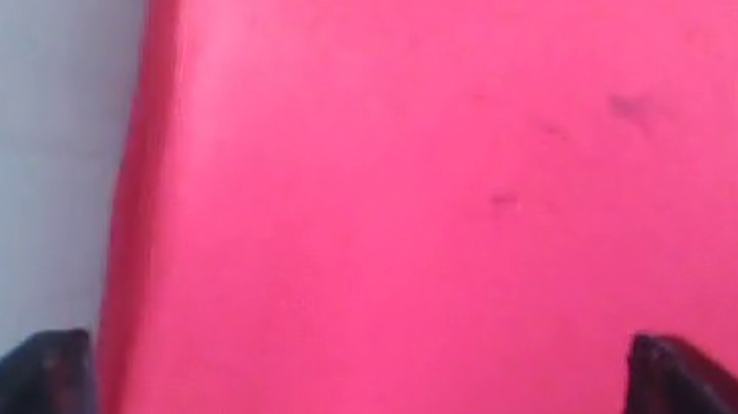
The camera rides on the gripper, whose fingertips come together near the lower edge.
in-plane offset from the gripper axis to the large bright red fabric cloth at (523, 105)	right 1.1 inches / up 0.7 inches
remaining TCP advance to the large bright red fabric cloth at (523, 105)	2.5 inches
